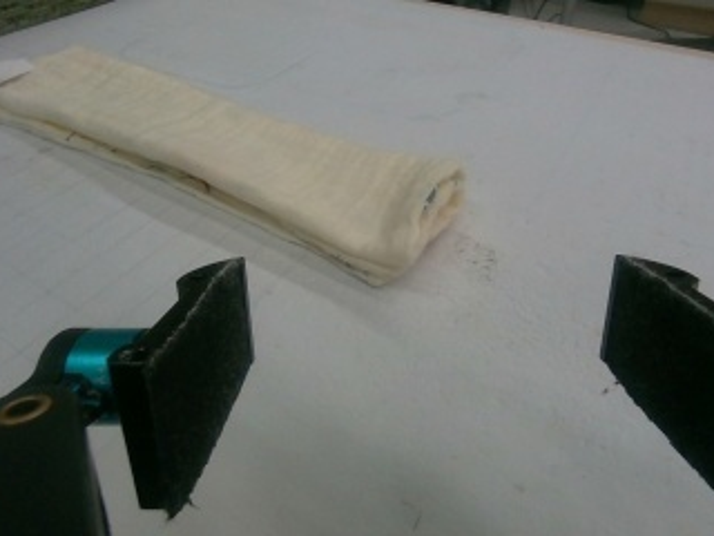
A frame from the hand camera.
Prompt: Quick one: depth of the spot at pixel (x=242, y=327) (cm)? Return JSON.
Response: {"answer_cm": 10}

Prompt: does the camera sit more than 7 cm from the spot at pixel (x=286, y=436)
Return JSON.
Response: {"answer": true}

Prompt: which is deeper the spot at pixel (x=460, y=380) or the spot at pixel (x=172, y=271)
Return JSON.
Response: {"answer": "spot at pixel (x=172, y=271)"}

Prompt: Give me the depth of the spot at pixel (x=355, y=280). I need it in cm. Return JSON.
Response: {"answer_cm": 20}

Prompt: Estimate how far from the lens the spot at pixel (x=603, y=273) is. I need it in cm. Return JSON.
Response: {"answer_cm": 20}

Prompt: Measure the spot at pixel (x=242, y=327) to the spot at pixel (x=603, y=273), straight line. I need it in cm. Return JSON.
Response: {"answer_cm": 17}

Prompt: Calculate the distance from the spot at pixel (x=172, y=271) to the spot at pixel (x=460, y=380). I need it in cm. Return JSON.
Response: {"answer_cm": 13}

